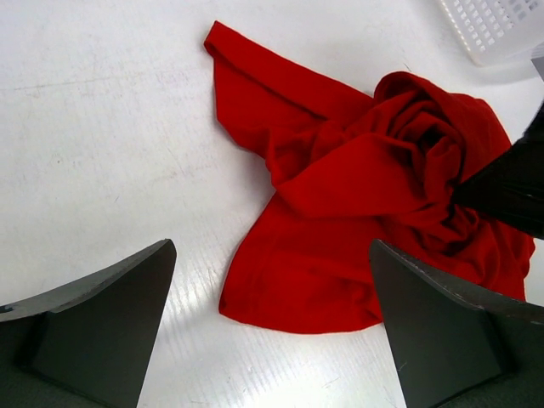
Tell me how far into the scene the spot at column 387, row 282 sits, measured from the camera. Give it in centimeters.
~12.9 centimeters
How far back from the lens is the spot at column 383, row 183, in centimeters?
~26.1 centimeters
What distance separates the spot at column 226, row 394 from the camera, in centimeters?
~21.1 centimeters
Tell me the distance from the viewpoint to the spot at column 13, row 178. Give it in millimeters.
~200 millimeters
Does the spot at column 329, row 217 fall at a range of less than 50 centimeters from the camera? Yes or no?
Yes
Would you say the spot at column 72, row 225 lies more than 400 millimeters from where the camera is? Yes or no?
No
